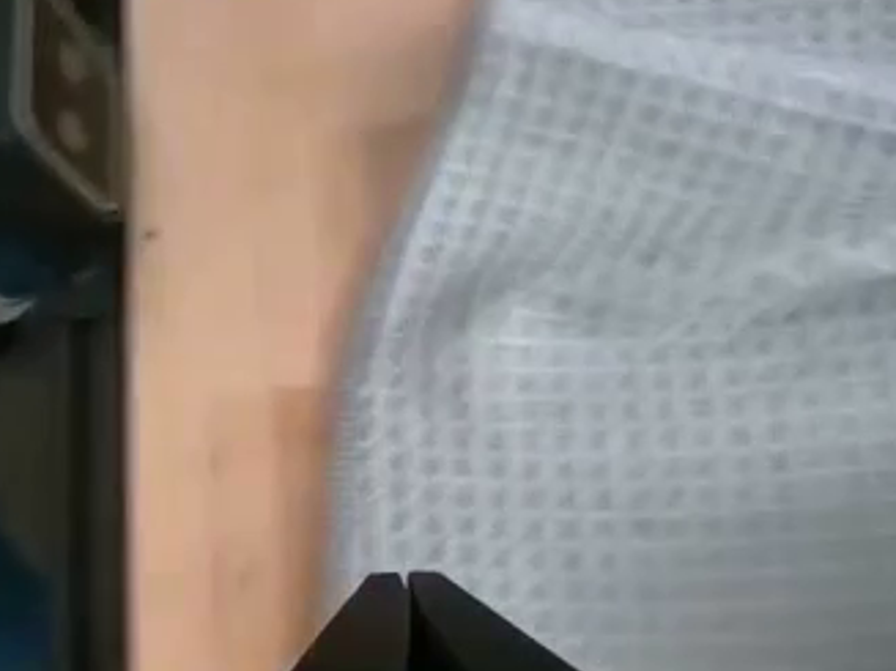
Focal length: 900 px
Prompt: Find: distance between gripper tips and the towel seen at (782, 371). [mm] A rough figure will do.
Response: about 129 mm

